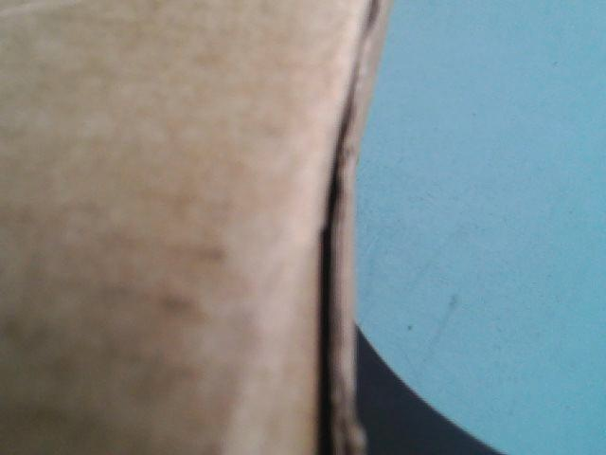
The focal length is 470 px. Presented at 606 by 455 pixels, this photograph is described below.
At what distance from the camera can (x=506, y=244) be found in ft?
1.16

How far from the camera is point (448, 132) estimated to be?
36.2 cm

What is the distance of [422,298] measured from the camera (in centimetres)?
33.6

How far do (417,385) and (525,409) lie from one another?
0.08m

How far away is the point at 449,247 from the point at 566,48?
20.2 cm

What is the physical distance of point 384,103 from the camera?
0.36 metres

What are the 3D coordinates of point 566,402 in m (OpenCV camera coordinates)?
(0.191, 0.142, 0.340)

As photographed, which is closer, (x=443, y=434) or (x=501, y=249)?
(x=443, y=434)

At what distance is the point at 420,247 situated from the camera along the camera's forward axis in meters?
0.34

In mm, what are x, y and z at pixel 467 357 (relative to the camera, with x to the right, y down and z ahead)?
(117, 108, 334)

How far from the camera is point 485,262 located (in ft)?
1.14

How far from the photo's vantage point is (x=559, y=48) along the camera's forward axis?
0.39 metres

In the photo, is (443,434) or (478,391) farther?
(478,391)

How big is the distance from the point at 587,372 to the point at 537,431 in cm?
5.9

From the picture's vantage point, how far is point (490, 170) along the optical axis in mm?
362

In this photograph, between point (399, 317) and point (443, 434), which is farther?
point (399, 317)

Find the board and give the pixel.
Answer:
(171, 228)

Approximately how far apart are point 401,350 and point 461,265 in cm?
7.6
